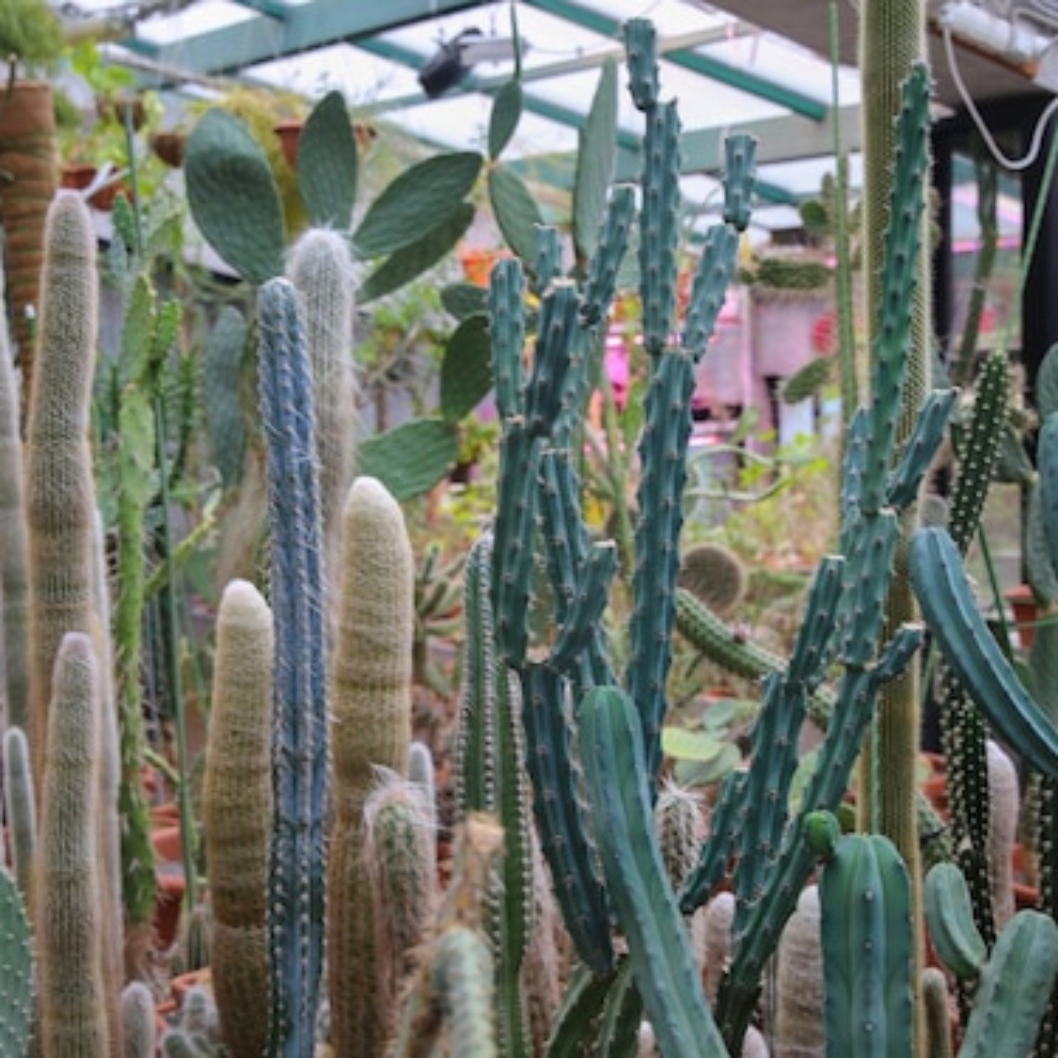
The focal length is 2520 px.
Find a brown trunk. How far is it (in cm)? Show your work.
Pixel: (23, 193)
Edge pixels: (21, 83), (29, 387)
Apparent size = √((29 - 21)² + (387 - 83)²) = 304 px
Real size ≈ 43.1 cm
Distance = focal length × real size / apparent size = 2520 × 43.1 / 304 = 357.3 cm
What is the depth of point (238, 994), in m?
2.511
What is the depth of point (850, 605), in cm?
183.8
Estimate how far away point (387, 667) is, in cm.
229.3
